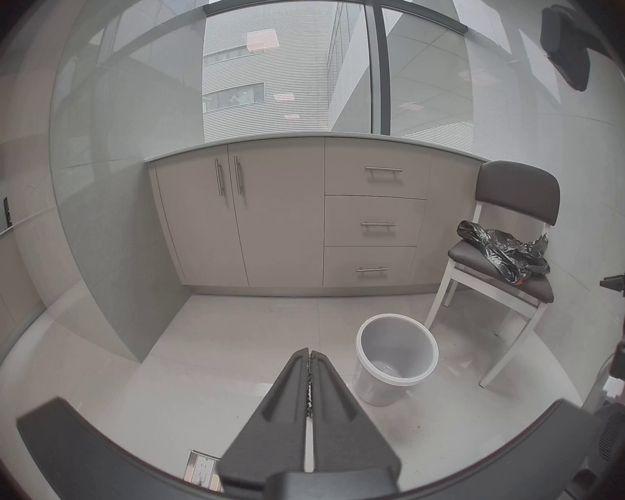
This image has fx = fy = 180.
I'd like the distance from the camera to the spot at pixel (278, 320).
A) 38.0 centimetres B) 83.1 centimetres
B
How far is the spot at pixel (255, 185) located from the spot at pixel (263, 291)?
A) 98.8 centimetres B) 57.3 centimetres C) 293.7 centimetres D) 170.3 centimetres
B
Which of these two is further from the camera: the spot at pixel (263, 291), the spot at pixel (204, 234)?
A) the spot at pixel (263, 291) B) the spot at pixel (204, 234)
A
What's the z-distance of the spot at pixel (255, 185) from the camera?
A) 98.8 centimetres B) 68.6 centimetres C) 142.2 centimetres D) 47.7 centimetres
B
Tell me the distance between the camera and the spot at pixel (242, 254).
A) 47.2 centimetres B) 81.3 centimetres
B
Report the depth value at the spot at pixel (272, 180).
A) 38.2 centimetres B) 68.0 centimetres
B
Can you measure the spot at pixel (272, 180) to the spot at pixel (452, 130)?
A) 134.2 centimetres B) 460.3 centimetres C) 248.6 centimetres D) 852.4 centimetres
A
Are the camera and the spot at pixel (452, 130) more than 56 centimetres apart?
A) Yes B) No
A
